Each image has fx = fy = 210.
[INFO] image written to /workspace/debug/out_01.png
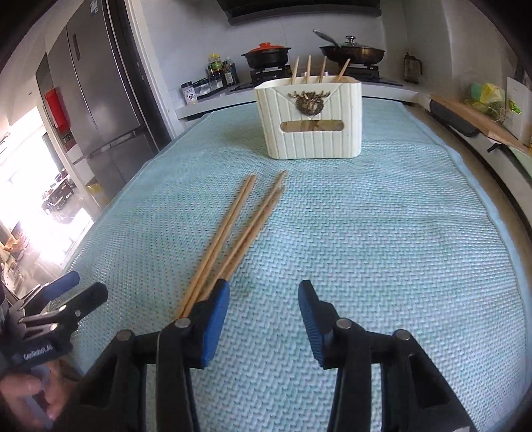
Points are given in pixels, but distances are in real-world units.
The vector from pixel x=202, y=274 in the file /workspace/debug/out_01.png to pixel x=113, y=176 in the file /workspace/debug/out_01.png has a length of 144 centimetres.
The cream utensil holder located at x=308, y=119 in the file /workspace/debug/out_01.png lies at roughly 26 centimetres from the camera.
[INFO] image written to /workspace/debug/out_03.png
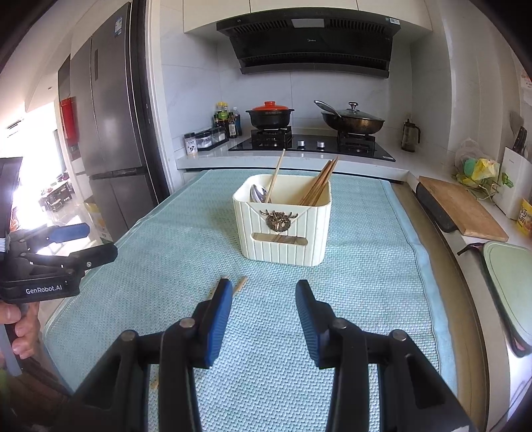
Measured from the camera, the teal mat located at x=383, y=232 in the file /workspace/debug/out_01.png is 19 centimetres away.
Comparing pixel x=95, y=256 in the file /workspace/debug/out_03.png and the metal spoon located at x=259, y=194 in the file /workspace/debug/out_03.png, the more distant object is the metal spoon located at x=259, y=194 in the file /workspace/debug/out_03.png.
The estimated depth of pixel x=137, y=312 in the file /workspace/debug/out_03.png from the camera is 29 centimetres.
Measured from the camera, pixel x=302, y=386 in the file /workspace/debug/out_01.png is 11 centimetres away.
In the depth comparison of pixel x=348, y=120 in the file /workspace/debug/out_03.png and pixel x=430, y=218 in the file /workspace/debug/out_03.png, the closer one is pixel x=430, y=218 in the file /workspace/debug/out_03.png.
